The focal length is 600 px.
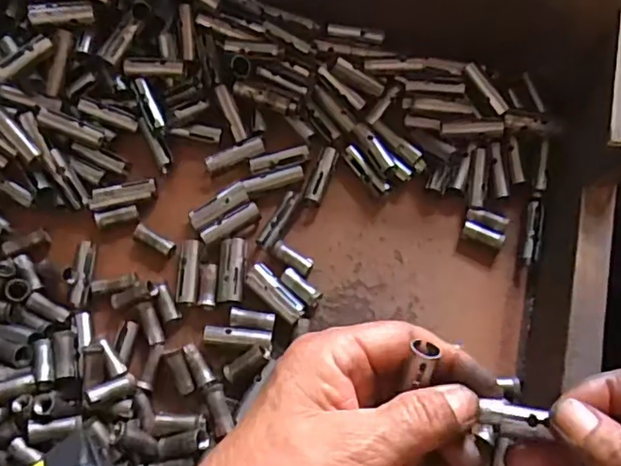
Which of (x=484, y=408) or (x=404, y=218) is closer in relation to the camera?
(x=484, y=408)

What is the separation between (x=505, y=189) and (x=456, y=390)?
6.48 inches

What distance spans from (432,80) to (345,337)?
204 millimetres

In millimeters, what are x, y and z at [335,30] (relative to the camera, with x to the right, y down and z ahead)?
(16, -130, 384)

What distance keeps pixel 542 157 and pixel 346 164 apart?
11.9 centimetres

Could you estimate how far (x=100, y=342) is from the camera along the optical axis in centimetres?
31.1

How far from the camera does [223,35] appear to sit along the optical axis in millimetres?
378

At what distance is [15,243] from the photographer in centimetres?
34.4

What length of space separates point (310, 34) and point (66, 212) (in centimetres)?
18.5

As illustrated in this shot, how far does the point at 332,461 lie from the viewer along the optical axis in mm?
197

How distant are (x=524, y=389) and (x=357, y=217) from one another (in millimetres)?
134

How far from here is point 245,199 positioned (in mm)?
352

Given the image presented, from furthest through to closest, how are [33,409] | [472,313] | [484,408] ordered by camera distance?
[472,313] → [33,409] → [484,408]

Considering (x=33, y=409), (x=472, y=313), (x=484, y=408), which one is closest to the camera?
(x=484, y=408)

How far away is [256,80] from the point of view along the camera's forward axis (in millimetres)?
364

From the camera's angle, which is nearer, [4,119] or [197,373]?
[197,373]

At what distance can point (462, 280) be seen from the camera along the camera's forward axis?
0.347 m

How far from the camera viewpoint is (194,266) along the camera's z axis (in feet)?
1.113

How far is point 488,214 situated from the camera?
0.349 m

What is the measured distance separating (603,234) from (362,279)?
12.9 centimetres

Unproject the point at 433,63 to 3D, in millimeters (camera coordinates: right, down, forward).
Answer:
(78, -107, 377)

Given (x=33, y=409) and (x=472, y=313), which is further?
(x=472, y=313)

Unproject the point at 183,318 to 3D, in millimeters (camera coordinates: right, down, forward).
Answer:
(-71, 47, 333)
